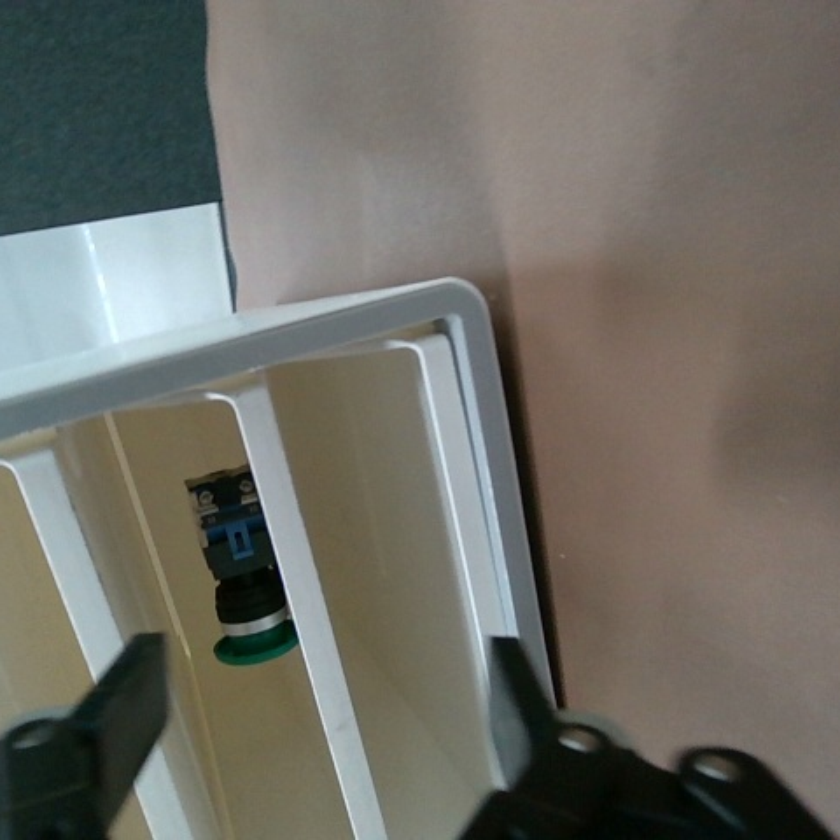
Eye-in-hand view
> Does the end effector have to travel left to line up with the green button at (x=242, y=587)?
Yes
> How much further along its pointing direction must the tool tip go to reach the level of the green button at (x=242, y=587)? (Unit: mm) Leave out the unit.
113
